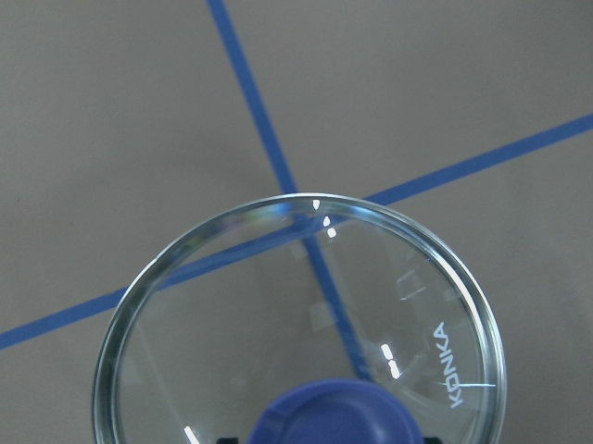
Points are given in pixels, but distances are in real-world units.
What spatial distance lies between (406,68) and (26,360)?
31.2 cm

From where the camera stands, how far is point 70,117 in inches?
10.73

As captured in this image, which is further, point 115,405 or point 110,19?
point 110,19

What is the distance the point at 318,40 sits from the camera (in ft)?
0.899

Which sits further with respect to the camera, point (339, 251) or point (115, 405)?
point (339, 251)

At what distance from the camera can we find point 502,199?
0.283 meters

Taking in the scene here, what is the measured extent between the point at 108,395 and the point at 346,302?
0.473 feet

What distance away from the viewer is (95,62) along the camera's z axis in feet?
0.889

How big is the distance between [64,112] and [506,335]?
0.323 metres

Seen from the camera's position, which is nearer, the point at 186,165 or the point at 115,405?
the point at 115,405

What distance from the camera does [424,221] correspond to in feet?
0.927

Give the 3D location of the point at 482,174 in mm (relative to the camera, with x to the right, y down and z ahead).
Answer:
(122, -32, 282)

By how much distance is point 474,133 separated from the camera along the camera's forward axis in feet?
0.920

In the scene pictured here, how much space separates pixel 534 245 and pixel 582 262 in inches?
1.40

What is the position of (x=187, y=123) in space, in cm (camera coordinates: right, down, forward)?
(-6.9, -6.4, 27.4)

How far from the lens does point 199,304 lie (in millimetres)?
276

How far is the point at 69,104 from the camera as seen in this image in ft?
0.892

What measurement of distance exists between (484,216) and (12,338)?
12.57 inches

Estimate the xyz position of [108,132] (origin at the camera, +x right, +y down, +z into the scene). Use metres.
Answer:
(-0.119, -0.058, 0.274)

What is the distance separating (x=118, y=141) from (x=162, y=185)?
39 millimetres

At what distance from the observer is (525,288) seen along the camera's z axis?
287 millimetres
